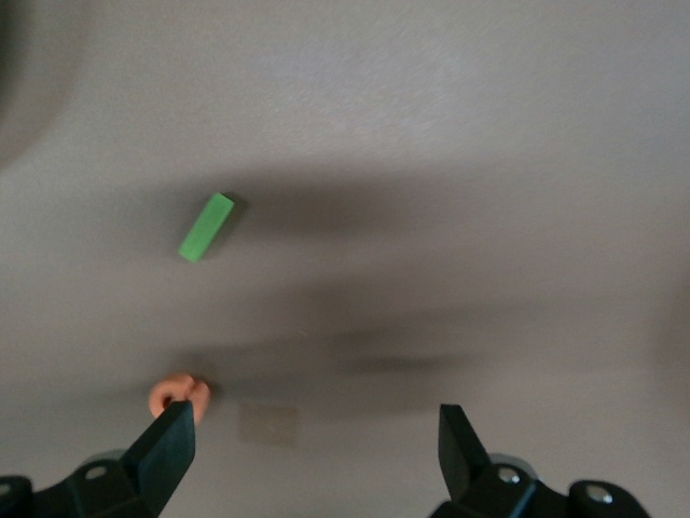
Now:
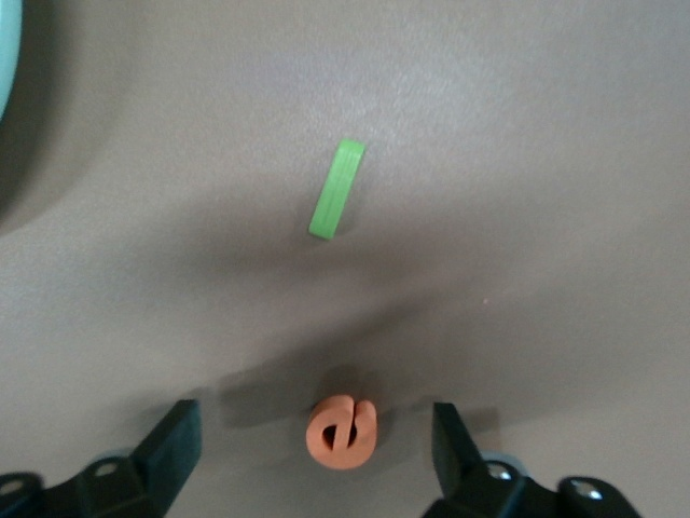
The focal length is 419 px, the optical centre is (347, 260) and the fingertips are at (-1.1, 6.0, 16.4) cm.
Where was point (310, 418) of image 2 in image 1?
[157, 388]
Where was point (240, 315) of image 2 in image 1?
[118, 298]
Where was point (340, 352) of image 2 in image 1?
[189, 343]
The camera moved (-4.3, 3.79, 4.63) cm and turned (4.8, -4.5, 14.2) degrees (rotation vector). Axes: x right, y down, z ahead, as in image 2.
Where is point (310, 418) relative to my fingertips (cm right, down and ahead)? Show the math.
In image 1: (157, 388)
Lens distortion: small
With the camera's turn undone = (157, 388) rotated by (-4.8, 4.5, -14.2) degrees = (231, 462)
Parallax in x = 231 - 310 = -79 px
Pixels from centre = 231 - 347 = -116 px
Depth = (focal length × move right - pixels from centre × move ahead) / parallax = (419 × (-4.3) - (-116) × 4.63) / (-79) = (-1801.7 - (-537.08)) / (-79) = -1264.62 / (-79) = 16.0 cm
Right of the camera = (x - centre x) × depth / focal length = (310 - 347) × 16.0 / 419 = -1.4 cm
Down from the camera = (y - centre y) × depth / focal length = (418 - 260) × 16.0 / 419 = 6.0 cm
From the fingertips = (right, down, depth) - fingertips = (-1.4, 6.0, 16.0) - (-1.1, 6.0, 16.4) = (-0.3, 0.0, -0.4) cm
Would closing now pinch that exact spot? yes
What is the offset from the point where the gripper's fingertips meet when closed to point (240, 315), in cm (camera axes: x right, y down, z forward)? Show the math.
In image 1: (118, 298)
Lens distortion: small
With the camera's turn undone = (118, 298) rotated by (-4.8, 4.5, -14.2) degrees = (175, 381)
Parallax in y = 381 - 315 = 66 px
Pixels from centre = 381 - 260 = 121 px
Depth = (focal length × move down - pixels from centre × move ahead) / parallax = (419 × 3.79 - 121 × 4.63) / 66 = (1588.01 - 560.23) / 66 = 1027.78 / 66 = 15.6 cm
Right of the camera = (x - centre x) × depth / focal length = (240 - 347) × 15.6 / 419 = -4.0 cm
Down from the camera = (y - centre y) × depth / focal length = (315 - 260) × 15.6 / 419 = 2.0 cm
From the fingertips = (right, down, depth) - fingertips = (-4.0, 2.0, 15.6) - (-1.1, 6.0, 16.4) = (-2.9, -4.0, -0.8) cm
Would closing now pinch that exact spot? no
